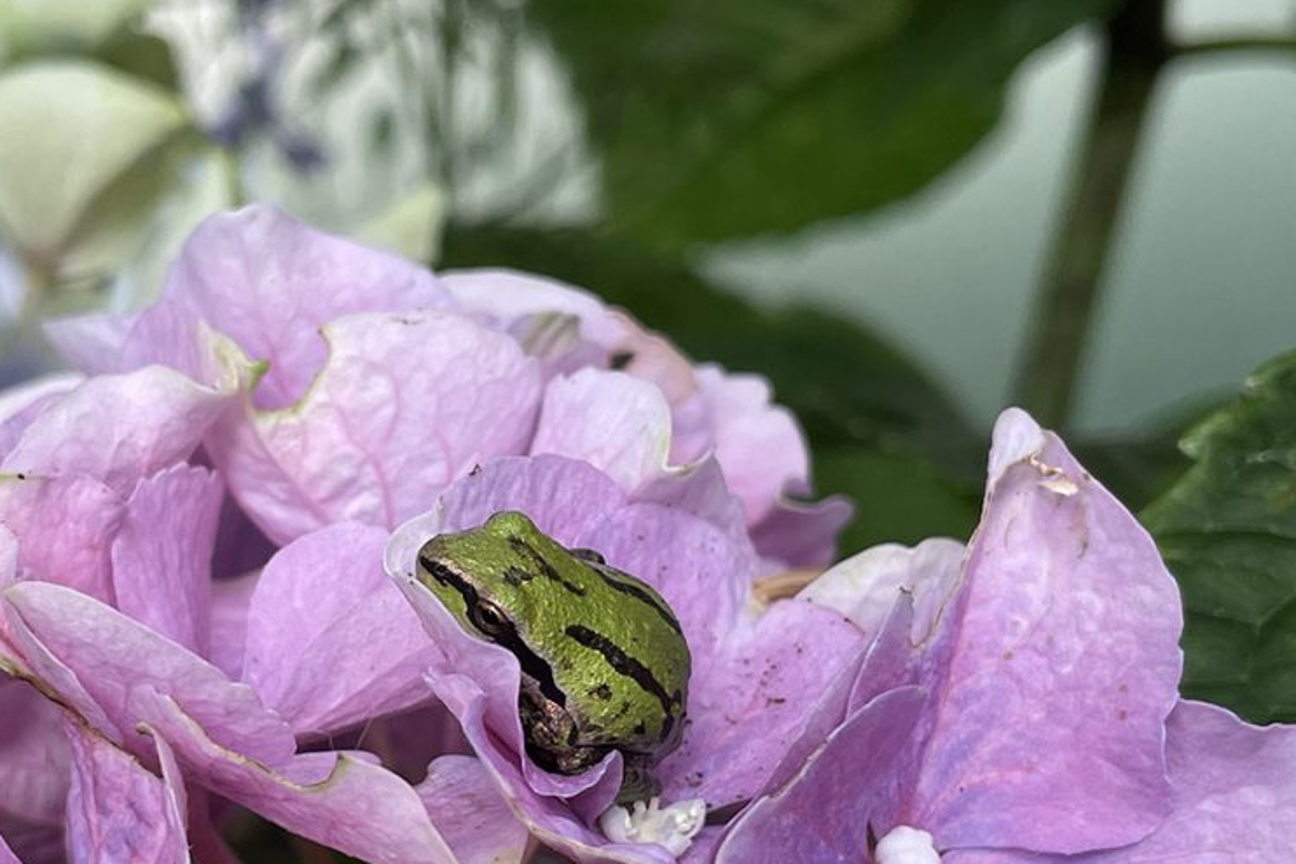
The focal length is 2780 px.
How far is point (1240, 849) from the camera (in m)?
0.207
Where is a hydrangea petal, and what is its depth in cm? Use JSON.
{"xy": [255, 747], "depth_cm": 20.2}
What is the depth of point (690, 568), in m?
0.222
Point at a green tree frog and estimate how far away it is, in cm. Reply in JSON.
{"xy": [570, 643], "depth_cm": 20.8}
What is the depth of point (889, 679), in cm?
20.5
